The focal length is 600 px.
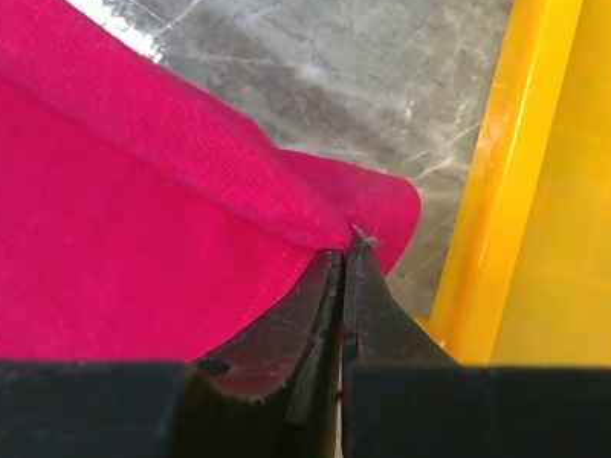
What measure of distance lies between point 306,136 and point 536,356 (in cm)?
12.3

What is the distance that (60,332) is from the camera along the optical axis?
220 mm

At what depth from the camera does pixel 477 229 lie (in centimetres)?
16.4

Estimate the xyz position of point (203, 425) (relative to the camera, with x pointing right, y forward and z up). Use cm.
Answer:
(-0.6, 4.0, -1.2)

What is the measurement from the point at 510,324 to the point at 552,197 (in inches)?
2.02

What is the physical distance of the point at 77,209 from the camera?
21.5 centimetres

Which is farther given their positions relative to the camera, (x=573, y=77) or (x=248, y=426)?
(x=573, y=77)

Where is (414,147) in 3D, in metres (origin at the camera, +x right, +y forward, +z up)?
(0.040, 0.218, 0.030)

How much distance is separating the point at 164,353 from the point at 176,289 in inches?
0.93

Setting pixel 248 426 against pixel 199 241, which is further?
pixel 199 241

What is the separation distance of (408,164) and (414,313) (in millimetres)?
56

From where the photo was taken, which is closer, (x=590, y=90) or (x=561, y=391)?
(x=561, y=391)

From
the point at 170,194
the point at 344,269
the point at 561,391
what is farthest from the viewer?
the point at 170,194

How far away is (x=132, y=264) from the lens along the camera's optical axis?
21.8 centimetres

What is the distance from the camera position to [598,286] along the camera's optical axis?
229mm

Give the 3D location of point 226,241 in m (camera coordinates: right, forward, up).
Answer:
(-0.027, 0.218, -0.004)

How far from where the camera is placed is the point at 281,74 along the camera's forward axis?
0.21 meters

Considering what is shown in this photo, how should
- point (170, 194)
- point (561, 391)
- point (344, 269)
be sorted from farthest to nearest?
point (170, 194)
point (344, 269)
point (561, 391)

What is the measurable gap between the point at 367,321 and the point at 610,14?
7.43 inches

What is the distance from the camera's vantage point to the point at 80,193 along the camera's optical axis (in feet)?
0.70

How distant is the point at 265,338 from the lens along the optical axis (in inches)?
3.55

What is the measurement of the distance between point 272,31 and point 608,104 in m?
0.13

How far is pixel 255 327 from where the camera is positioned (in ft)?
0.31
